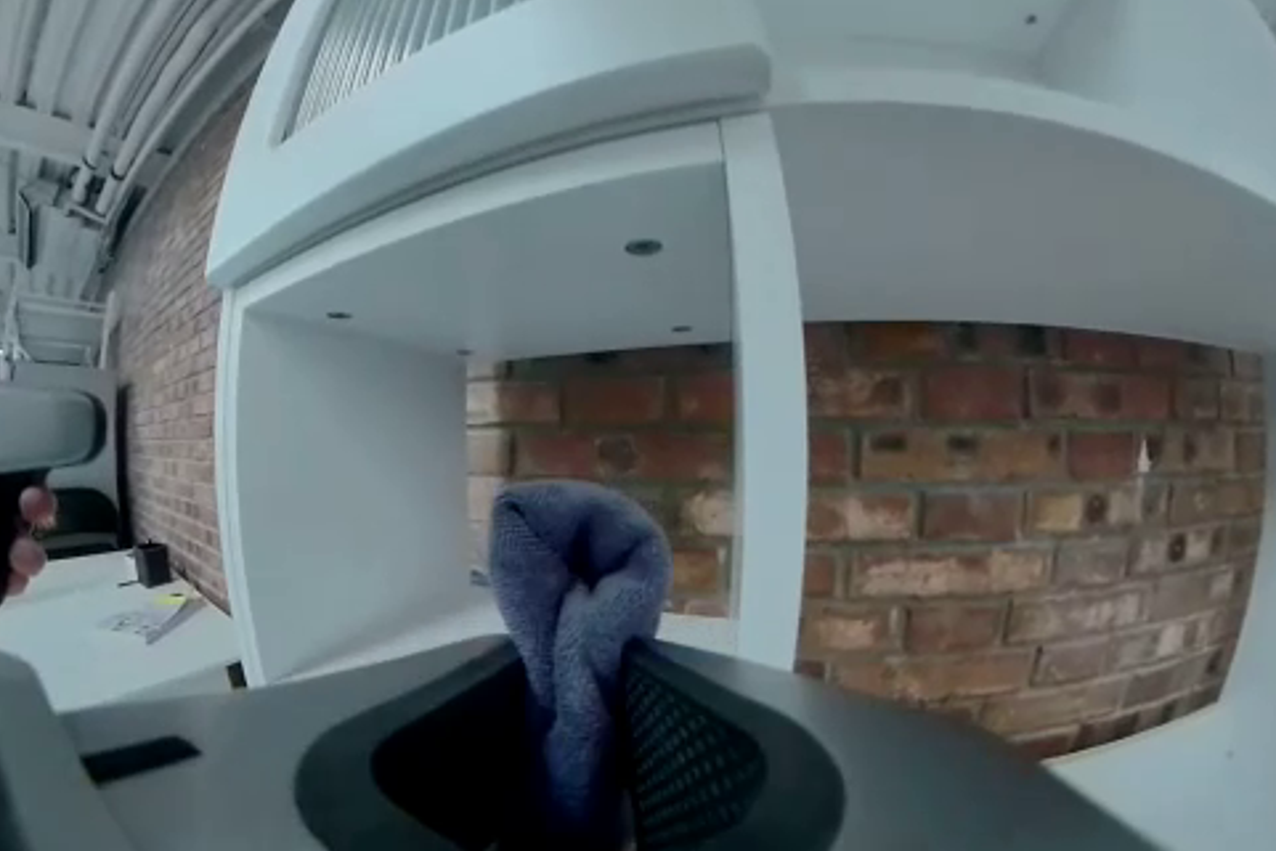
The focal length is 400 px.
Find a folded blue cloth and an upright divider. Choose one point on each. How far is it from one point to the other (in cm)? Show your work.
Folded blue cloth: at (582, 619), depth ≈ 9.6 cm
Upright divider: at (767, 412), depth ≈ 9.4 cm
Difference in the image plane ≈ 6.9 cm
Depth difference = 9.6 - 9.4 = 0.2 cm
Distance = √(difference in the image plane² + depth difference²) = √(6.9² + 0.2²) = 6.9 cm
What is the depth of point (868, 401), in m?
0.338
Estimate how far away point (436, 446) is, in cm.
35.5
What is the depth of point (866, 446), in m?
0.340
